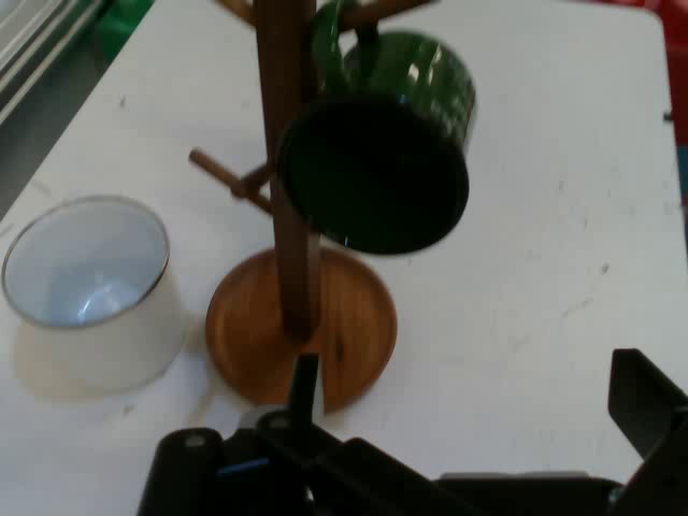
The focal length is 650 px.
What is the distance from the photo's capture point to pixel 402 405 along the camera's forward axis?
48.9cm

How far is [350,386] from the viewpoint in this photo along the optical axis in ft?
1.577

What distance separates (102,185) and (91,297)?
15.6 cm

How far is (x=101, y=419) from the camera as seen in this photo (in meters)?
0.483

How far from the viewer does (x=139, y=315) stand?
0.437m

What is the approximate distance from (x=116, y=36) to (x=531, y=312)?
70.5 cm

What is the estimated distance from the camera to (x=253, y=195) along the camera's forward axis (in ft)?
1.202

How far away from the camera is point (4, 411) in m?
0.489

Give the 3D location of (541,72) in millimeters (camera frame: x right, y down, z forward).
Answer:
(221, -208, 737)

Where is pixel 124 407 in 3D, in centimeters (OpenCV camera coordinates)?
(-16.4, 11.3, 48.8)

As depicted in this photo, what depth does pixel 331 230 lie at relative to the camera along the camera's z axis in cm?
34.1

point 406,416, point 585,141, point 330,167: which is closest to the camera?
point 330,167

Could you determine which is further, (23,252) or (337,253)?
(337,253)

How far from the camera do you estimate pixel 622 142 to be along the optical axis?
2.190 feet

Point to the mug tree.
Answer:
[285, 214]

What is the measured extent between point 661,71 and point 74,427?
696 mm

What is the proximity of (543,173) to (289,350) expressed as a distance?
31.7 centimetres

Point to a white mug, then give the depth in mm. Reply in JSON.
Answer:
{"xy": [91, 285], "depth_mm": 522}

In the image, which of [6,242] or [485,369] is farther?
[6,242]
